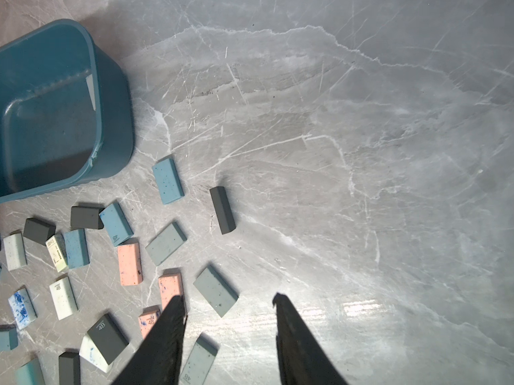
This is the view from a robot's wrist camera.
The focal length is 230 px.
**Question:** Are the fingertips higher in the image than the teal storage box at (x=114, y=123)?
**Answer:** No

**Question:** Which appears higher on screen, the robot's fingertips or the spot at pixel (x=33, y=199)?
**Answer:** The spot at pixel (x=33, y=199)

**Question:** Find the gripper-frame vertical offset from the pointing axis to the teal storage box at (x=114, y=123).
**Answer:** Up 3.1 centimeters

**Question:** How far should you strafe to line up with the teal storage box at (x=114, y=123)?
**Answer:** Left 12.4 centimeters

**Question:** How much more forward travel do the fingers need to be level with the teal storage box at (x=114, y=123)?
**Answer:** 17.4 centimeters

